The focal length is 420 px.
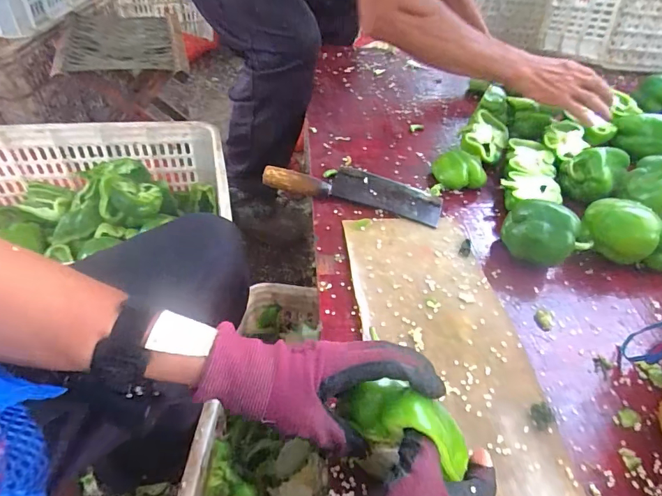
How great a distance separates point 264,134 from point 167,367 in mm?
563

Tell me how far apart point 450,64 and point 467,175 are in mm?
161

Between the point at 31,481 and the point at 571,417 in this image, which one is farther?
the point at 571,417

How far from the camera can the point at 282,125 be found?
761mm

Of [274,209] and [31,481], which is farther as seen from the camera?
[274,209]

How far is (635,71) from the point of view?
89.2cm

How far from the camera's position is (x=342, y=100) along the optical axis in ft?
2.531

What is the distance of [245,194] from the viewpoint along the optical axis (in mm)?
928

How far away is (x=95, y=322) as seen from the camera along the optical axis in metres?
0.302

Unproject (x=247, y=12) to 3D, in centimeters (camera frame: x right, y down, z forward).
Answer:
(-13.2, -37.7, 66.8)

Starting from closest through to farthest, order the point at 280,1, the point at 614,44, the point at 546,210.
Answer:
the point at 546,210
the point at 280,1
the point at 614,44

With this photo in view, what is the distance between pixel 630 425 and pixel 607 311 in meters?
0.144

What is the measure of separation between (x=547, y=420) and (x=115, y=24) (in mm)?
1086

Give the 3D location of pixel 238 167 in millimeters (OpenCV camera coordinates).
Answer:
(-190, -166, 873)

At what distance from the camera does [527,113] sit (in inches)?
27.42

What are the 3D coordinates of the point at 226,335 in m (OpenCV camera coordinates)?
(-0.080, 0.067, 0.330)

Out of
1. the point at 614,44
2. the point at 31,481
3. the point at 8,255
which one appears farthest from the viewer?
the point at 614,44

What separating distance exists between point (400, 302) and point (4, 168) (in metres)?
0.739

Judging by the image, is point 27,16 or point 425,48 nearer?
point 425,48

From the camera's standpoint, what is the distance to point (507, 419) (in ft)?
1.381

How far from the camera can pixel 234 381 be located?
309 mm

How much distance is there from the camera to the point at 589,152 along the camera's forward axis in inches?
24.18

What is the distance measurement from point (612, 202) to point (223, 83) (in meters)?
1.077
